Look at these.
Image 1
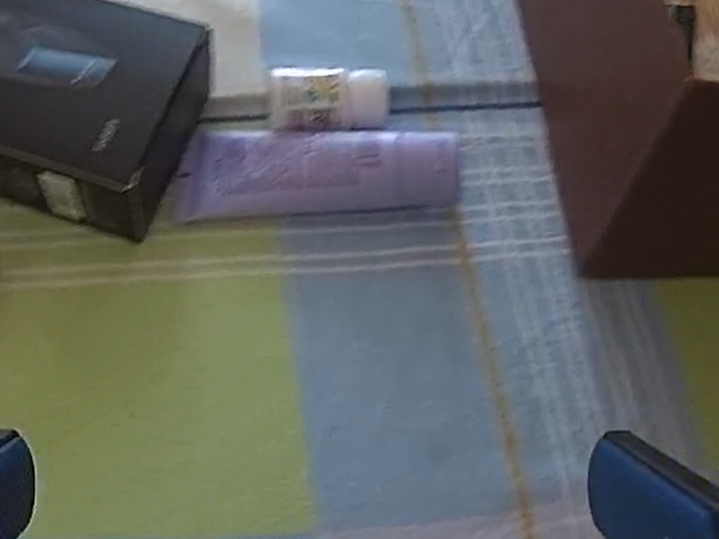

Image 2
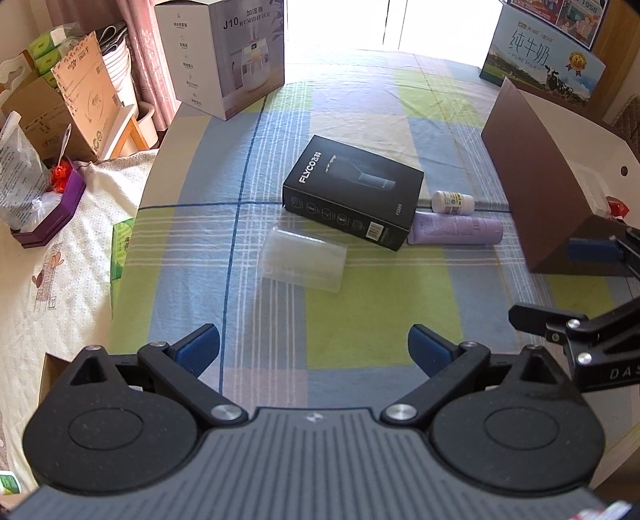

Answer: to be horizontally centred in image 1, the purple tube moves right.
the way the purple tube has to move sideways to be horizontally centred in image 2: left.
